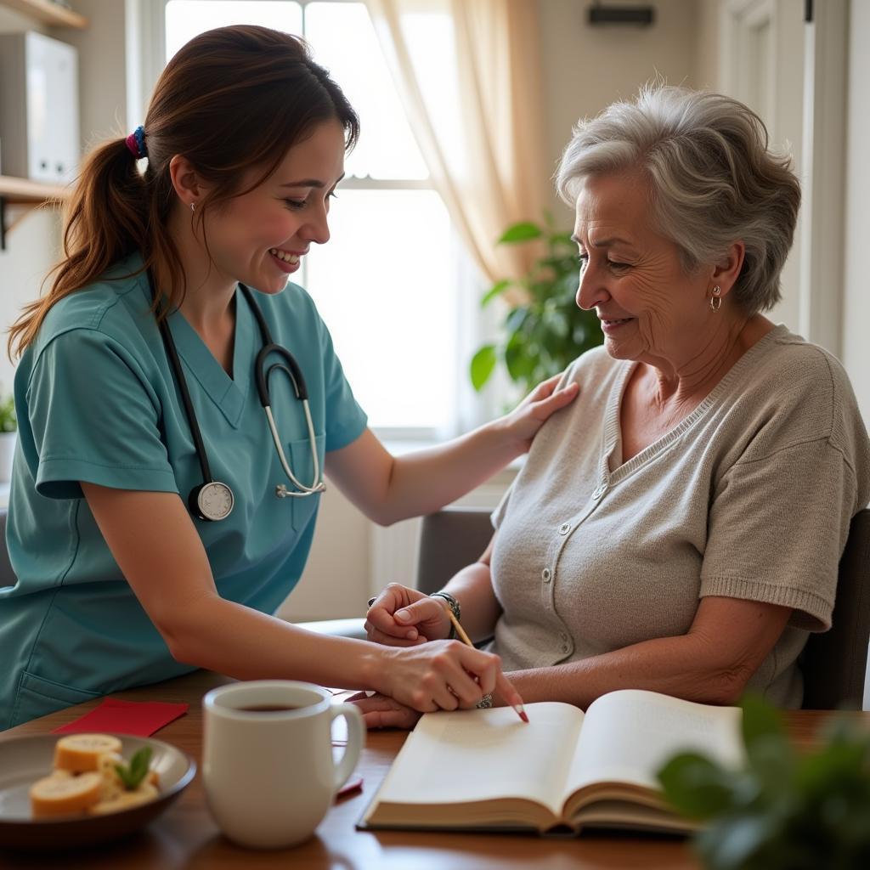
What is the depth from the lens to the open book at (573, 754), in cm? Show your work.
Edge pixels: (394, 759), (737, 763)
Physical span across the view ≈ 31.4 cm
Span in pixels = √((737 − 394)² + (763 − 759)²) = 343 px
Focal length ≈ 1040 px
Distance from the camera = focal length × physical span / span in pixels = 1040 × 31.4 / 343 = 95.2 cm
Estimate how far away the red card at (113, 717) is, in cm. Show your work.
Edge pixels: (55, 732), (187, 705)
Physical span across the view ≈ 15.3 cm
Span in pixels = √((187 − 55)² + (732 − 705)²) = 135 px
Distance from the camera = focal length × physical span / span in pixels = 1040 × 15.3 / 135 = 117.9 cm
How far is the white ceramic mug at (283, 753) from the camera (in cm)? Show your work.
Edge pixels: (277, 680), (277, 848)
Physical span across the view ≈ 13.0 cm
Span in pixels = 848 − 680 = 168 px
Distance from the camera = focal length × physical span / span in pixels = 1040 × 13.0 / 168 = 80.5 cm
